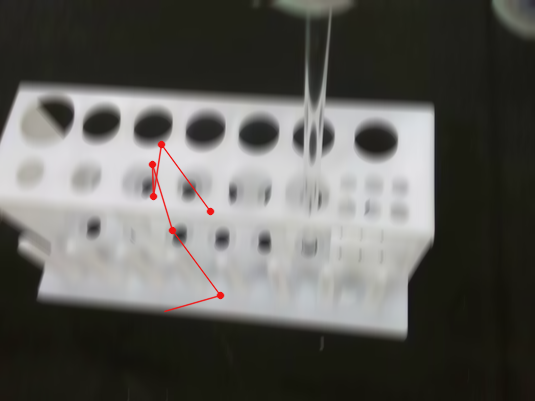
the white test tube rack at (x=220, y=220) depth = 10.0 inches
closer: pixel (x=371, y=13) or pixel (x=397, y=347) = pixel (x=397, y=347)
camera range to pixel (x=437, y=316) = 12.2 inches
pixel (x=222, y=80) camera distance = 15.4 inches
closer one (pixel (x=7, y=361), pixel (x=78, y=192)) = pixel (x=78, y=192)
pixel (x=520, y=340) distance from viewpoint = 11.8 inches
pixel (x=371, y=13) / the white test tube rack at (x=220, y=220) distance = 9.5 inches
